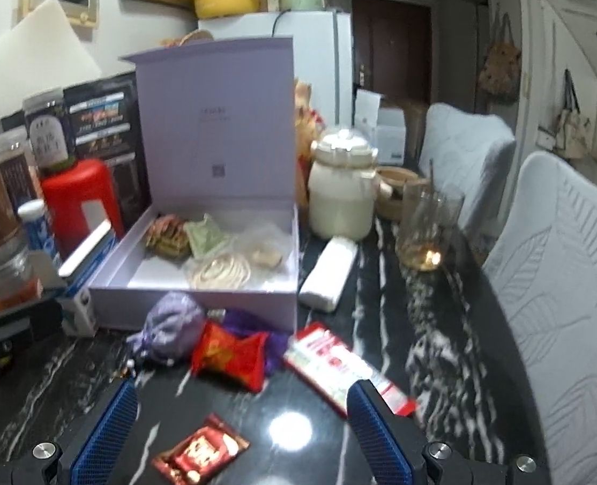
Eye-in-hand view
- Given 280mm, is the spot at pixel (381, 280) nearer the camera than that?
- no
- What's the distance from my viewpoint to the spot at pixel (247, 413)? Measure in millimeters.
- About 246mm.
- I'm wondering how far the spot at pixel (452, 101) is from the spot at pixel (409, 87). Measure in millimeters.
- Approximately 618mm.
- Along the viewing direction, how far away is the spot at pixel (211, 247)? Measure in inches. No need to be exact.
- About 18in.
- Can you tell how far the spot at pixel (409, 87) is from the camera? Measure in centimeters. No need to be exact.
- That's 346cm.
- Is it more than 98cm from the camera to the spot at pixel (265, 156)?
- no
